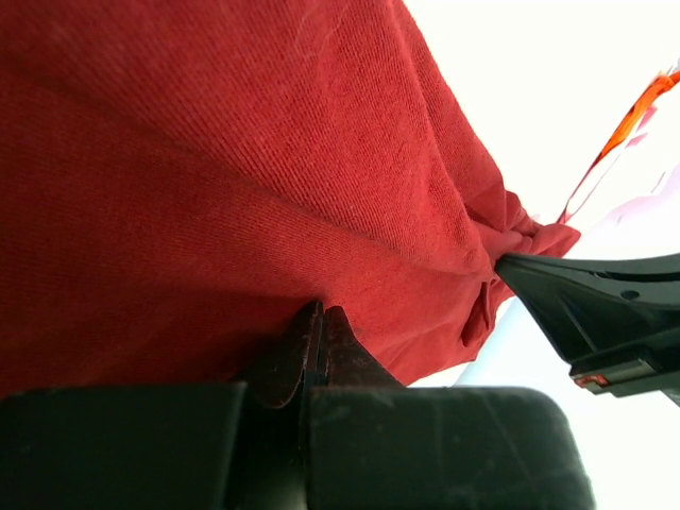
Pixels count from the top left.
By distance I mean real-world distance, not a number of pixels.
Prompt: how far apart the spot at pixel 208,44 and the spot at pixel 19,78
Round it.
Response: The real-world distance between the spot at pixel 208,44 and the spot at pixel 19,78 is approximately 3 centimeters.

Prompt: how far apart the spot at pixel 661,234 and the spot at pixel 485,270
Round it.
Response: The real-world distance between the spot at pixel 661,234 and the spot at pixel 485,270 is approximately 70 centimeters.

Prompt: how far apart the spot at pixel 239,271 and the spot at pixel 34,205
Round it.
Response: The real-world distance between the spot at pixel 239,271 and the spot at pixel 34,205 is approximately 5 centimeters.

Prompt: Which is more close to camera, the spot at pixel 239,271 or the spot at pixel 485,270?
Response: Out of the spot at pixel 239,271 and the spot at pixel 485,270, closest to the camera is the spot at pixel 239,271.

